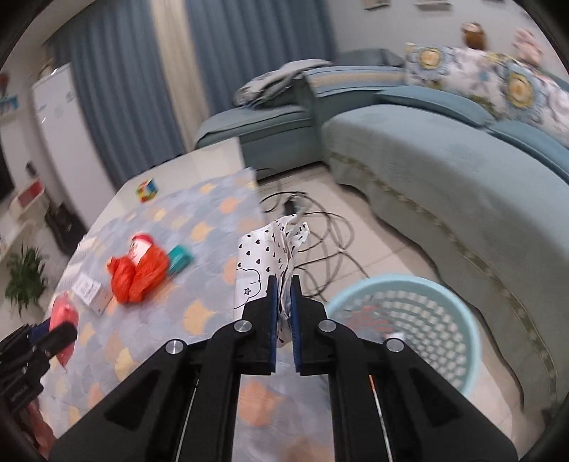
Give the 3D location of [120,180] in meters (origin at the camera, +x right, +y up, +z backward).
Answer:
(-1.830, 0.566, -1.891)

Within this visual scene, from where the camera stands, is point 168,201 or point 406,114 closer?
point 168,201

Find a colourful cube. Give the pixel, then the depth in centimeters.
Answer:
(147, 190), 64.3 centimeters

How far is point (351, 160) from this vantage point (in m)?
0.981

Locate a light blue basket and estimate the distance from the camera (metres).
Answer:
(405, 320), 0.359 metres

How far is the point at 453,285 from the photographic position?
53.6cm

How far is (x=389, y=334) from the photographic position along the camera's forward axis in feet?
1.254

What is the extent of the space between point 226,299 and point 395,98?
118.0cm

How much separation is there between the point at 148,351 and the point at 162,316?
0.200ft

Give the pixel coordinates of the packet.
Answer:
(63, 313)

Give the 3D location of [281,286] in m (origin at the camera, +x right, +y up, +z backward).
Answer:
(-0.001, -0.030, -0.117)

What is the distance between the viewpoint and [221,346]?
0.070 metres

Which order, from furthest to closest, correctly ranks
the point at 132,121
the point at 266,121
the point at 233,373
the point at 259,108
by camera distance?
the point at 132,121
the point at 259,108
the point at 266,121
the point at 233,373

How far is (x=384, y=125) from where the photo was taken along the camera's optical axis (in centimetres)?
70.7

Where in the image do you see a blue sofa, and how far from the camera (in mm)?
[444,171], 468 mm

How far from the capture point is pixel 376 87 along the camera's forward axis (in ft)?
3.157

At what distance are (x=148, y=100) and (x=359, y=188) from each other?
2101 millimetres

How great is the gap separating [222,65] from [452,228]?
7.438 ft

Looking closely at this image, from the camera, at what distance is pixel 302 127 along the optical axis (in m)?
1.212

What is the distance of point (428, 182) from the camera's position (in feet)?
1.794

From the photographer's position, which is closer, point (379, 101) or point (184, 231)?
point (184, 231)

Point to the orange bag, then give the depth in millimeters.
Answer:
[138, 274], 299 millimeters
